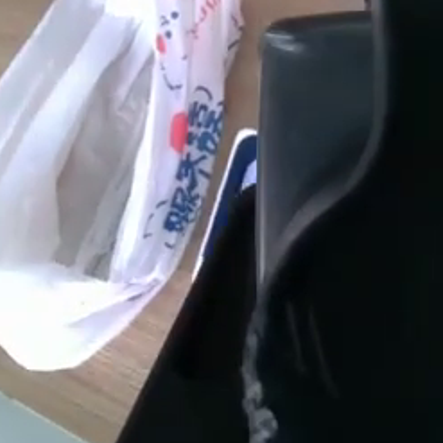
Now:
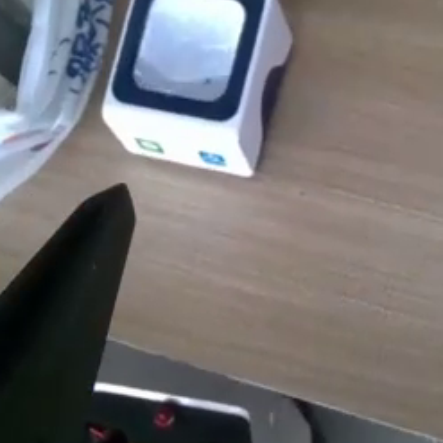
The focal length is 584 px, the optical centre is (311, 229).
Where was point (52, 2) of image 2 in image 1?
[151, 171]
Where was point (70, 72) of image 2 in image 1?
[168, 227]
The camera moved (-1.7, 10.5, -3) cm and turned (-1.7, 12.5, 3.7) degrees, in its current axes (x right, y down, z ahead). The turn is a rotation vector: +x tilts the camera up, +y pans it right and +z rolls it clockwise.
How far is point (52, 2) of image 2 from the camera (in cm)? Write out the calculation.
Match in image 1: (151, 171)
Lens distortion: small
With the camera's turn undone = (151, 171) rotated by (1.7, -12.5, -3.7) degrees = (-2, 163)
Parallax in y = 163 - 2 = 161 px
Pixels from centre = 163 - 229 = -66 px
Depth = (focal length * move down - pixels from centre * move ahead) / parallax = (584 * 10.5 - (-66) * (-3)) / 161 = (6132 - 198) / 161 = 5934 / 161 = 36.9 cm
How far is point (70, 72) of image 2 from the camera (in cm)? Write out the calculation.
Match in image 1: (168, 227)
Lens distortion: small
With the camera's turn undone = (168, 227) rotated by (1.7, -12.5, -3.7) degrees = (23, 223)
Parallax in y = 223 - 72 = 151 px
Pixels from centre = 223 - 229 = -6 px
Depth = (focal length * move down - pixels from centre * move ahead) / parallax = (584 * 10.5 - (-6) * (-3)) / 151 = (6132 - 18) / 151 = 6114 / 151 = 40.5 cm
